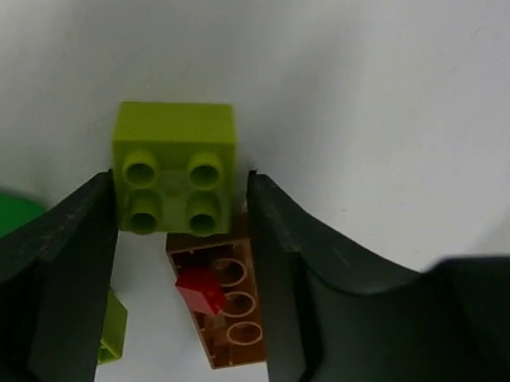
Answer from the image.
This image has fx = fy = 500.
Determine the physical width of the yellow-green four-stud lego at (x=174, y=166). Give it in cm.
About 3.1 centimetres across.
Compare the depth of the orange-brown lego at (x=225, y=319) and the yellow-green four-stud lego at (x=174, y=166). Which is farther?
That would be the orange-brown lego.
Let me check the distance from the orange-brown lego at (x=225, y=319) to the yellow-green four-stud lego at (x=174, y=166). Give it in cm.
I get 7.5 centimetres.
